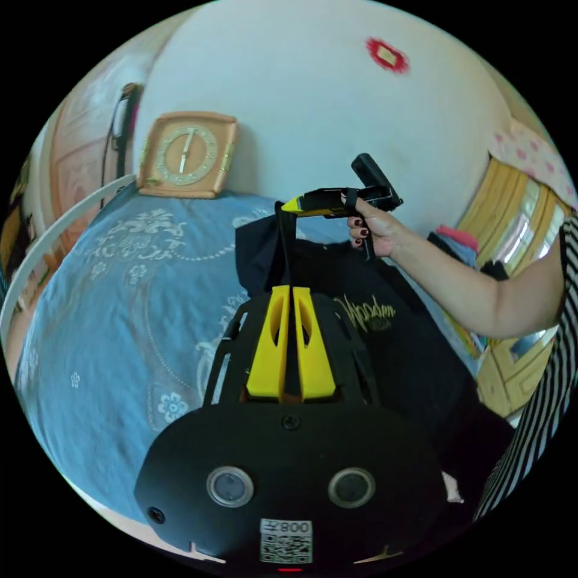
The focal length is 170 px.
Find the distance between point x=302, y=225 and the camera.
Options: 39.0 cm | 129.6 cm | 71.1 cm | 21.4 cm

71.1 cm

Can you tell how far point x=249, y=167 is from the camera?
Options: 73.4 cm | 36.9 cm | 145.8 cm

73.4 cm

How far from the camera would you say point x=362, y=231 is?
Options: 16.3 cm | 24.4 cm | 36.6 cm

24.4 cm

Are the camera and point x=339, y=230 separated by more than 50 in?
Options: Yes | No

No

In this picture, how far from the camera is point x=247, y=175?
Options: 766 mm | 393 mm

766 mm

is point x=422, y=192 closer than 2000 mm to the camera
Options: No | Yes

Yes

